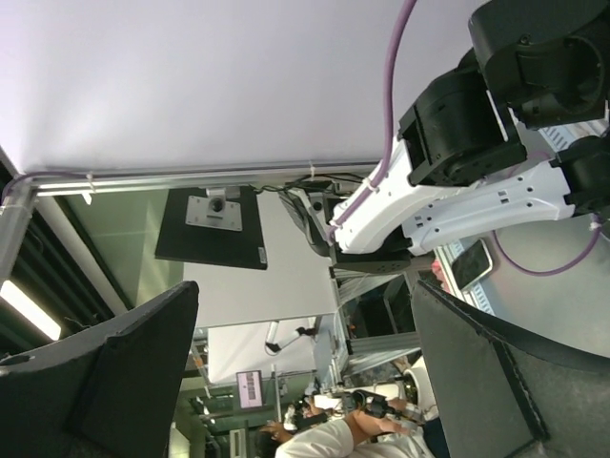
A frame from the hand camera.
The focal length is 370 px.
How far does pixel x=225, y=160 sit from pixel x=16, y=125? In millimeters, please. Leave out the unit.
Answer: 348
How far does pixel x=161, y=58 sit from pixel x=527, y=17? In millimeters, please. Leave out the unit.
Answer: 512
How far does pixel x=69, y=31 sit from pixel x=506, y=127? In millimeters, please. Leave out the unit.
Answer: 569
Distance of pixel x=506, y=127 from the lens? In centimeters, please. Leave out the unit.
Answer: 26.8
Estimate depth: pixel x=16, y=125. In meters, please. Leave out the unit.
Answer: 0.618
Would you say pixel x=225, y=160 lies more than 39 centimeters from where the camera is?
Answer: yep
